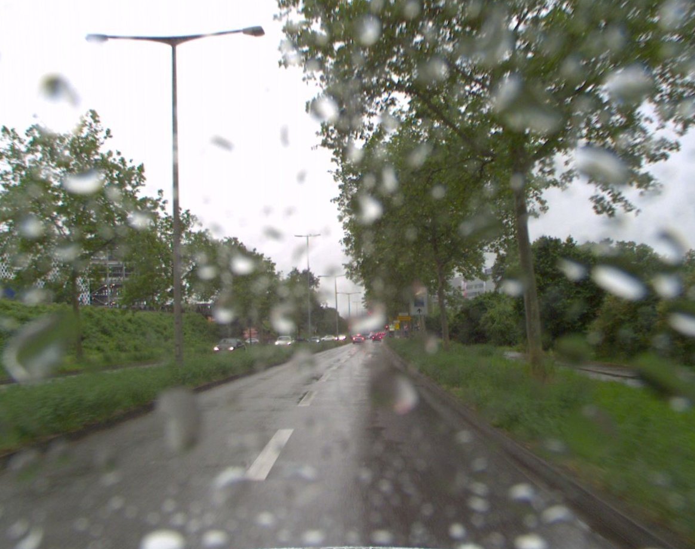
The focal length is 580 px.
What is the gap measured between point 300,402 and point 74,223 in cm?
2026

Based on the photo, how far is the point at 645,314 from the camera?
2227 cm

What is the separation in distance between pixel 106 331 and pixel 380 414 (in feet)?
189

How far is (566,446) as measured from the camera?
6.13 meters

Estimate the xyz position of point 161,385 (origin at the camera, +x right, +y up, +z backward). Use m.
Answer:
(-4.11, -2.43, -12.39)

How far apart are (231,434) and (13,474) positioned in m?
3.13

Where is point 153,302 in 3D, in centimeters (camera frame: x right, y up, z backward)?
(-1556, -226, -4546)

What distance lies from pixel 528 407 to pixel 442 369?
7.34m

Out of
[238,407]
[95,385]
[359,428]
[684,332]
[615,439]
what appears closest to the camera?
[615,439]

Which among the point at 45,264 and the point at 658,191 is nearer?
the point at 658,191

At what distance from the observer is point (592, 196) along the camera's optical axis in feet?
44.3

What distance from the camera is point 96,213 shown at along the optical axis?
26853 millimetres

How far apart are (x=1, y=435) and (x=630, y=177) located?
499 inches

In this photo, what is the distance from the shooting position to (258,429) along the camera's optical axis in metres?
8.71

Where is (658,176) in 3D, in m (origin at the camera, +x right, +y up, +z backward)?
(6.70, 2.05, -13.06)

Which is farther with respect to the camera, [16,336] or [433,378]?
[16,336]

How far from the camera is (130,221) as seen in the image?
92.7ft

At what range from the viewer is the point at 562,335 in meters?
32.6

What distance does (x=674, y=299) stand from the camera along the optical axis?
62.8 ft

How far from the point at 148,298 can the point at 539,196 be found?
30388 mm

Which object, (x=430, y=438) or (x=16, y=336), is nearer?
(x=430, y=438)

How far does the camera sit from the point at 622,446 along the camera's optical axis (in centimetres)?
572

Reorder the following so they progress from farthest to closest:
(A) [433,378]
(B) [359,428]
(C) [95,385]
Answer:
(A) [433,378], (C) [95,385], (B) [359,428]
